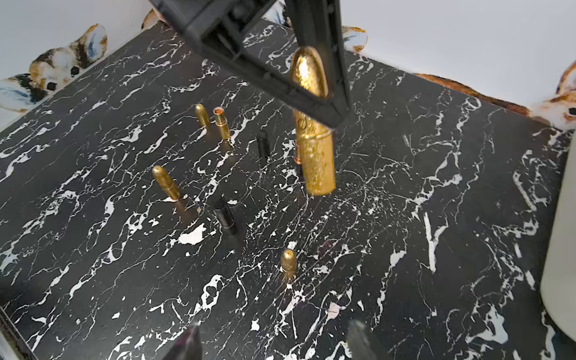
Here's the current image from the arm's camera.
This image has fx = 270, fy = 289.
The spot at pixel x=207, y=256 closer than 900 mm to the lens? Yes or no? Yes.
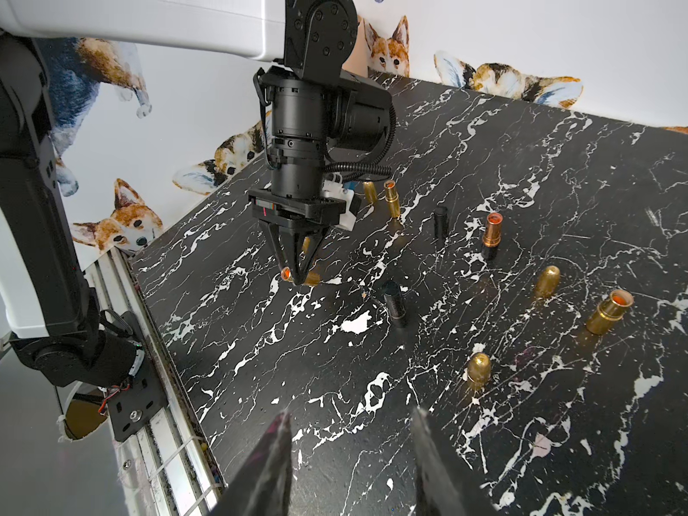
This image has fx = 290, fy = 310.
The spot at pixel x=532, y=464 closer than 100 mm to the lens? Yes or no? No.
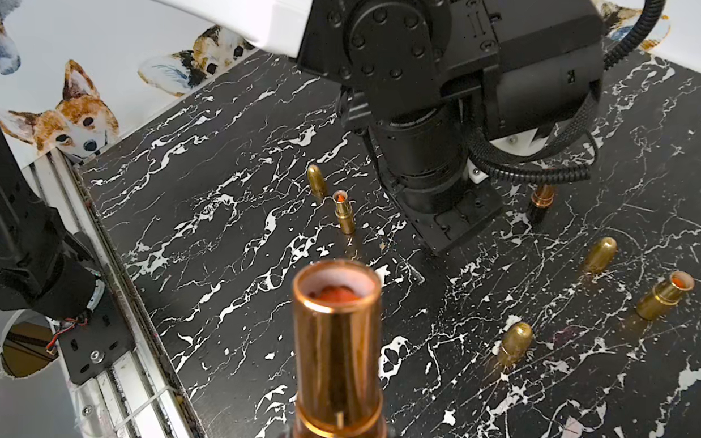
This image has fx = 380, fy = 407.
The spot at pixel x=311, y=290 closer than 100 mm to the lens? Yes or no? Yes.
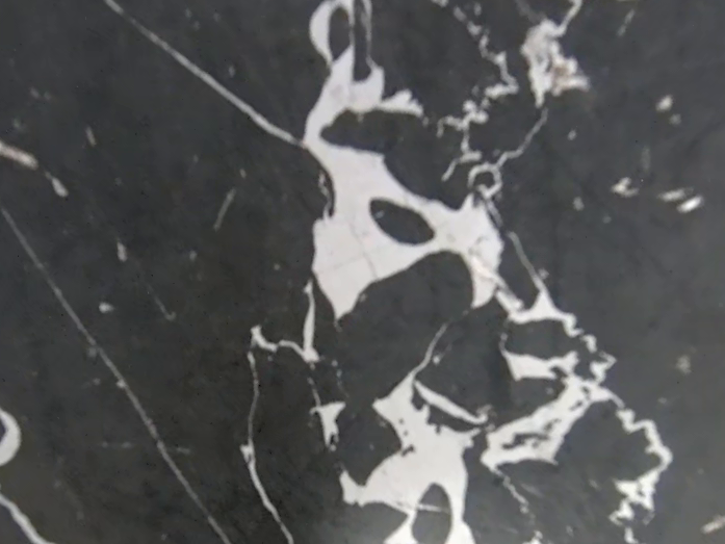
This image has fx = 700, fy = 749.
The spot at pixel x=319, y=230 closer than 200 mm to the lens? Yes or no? Yes.
